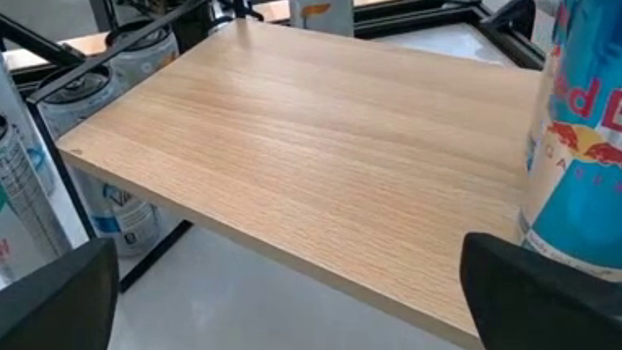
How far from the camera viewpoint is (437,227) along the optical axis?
0.246m

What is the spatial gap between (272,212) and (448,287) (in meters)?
0.087

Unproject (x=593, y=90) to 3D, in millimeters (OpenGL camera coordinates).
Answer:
(84, 25, -170)

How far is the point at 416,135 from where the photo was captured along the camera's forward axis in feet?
0.980

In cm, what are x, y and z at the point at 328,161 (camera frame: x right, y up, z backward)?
(0.8, 0.7, -28.5)

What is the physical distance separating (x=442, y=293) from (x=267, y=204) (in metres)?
0.092

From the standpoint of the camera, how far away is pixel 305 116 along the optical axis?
319 millimetres

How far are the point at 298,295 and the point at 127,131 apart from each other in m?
0.179

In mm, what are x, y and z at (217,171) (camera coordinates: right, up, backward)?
(-52, 2, -283)

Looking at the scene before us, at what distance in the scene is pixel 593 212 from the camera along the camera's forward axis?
0.191 metres

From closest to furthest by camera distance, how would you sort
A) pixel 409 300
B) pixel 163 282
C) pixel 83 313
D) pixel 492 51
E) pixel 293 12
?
pixel 83 313 < pixel 409 300 < pixel 163 282 < pixel 293 12 < pixel 492 51

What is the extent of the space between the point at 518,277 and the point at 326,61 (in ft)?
0.969

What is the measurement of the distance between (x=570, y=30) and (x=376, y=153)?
128 mm

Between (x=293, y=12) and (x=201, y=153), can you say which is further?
(x=293, y=12)

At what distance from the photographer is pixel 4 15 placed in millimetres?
596

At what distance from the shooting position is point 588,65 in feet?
0.551

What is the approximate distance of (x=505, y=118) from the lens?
1.001 ft

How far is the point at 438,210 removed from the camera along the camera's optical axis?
0.832 ft

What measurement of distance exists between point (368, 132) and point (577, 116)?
0.134m

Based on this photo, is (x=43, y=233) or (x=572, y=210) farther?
(x=43, y=233)

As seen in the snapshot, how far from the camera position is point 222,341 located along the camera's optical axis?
373mm

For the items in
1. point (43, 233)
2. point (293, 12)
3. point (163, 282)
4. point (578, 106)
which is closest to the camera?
point (578, 106)
